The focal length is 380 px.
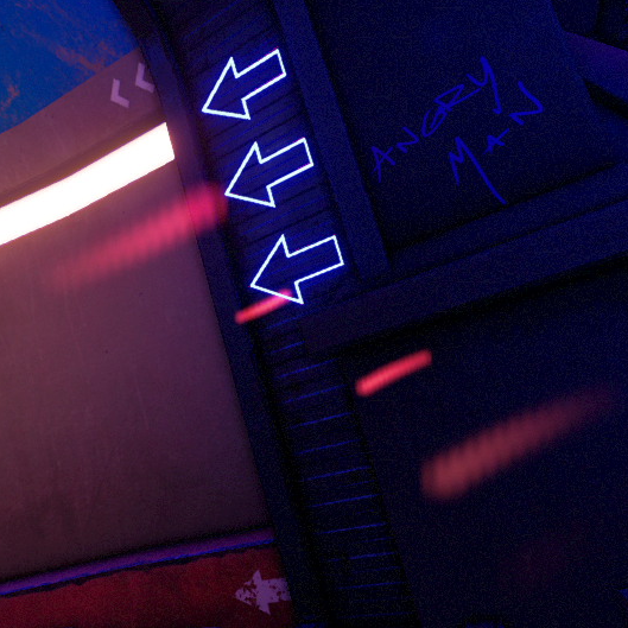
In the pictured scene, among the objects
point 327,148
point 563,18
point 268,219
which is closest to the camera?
point 327,148

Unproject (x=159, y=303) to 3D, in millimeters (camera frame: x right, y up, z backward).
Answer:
(-2700, 166, -6717)

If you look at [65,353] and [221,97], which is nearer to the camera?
[221,97]

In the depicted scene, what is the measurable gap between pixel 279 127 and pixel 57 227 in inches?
195

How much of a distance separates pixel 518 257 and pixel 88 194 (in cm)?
790

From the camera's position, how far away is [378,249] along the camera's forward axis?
4670 millimetres

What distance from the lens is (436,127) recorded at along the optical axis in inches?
189

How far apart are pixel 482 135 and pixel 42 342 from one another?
818 cm

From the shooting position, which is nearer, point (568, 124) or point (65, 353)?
point (568, 124)

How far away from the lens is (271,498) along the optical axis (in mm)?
4953

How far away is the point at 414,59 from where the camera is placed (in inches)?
196

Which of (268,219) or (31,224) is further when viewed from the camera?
(31,224)

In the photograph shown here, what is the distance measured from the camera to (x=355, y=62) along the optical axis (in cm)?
525

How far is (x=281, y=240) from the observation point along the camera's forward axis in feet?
17.7

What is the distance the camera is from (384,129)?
505cm

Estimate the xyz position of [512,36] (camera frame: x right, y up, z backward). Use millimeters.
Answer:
(2307, 3210, -4573)

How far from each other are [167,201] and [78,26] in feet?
9.53

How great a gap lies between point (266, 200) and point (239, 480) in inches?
171

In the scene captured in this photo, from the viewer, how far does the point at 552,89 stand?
438 cm

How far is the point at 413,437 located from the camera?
4.22 meters

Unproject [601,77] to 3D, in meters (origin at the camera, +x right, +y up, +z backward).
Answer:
(4.48, 3.66, -6.08)

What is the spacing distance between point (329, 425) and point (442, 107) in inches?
167

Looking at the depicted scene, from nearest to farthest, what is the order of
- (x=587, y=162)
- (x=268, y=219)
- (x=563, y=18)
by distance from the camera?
(x=587, y=162) → (x=268, y=219) → (x=563, y=18)
